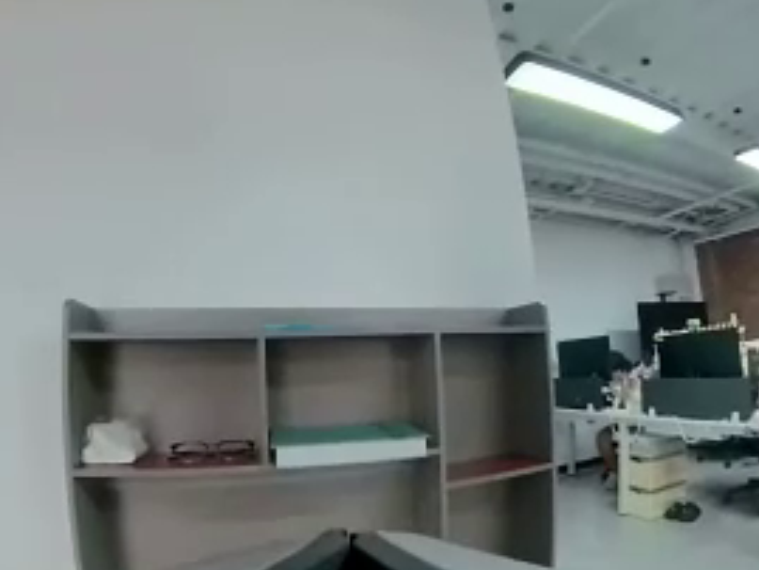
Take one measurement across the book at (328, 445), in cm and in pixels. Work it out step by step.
True size ~ 24.1 cm
Endpoints: (272, 449), (427, 439)
Size in the image = sqrt((427 - 272)**2 + (449 - 439)**2) = 155 px
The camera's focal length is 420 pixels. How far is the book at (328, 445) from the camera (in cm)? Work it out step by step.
Distance from the camera = focal length * true size / size in the image = 420 * 24.1 / 155 = 65.3 cm
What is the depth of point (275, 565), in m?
0.09
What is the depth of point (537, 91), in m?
1.71
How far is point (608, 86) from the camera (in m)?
1.64
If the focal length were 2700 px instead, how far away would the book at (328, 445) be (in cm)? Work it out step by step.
Distance from the camera = focal length * true size / size in the image = 2700 * 24.1 / 155 = 419.8 cm
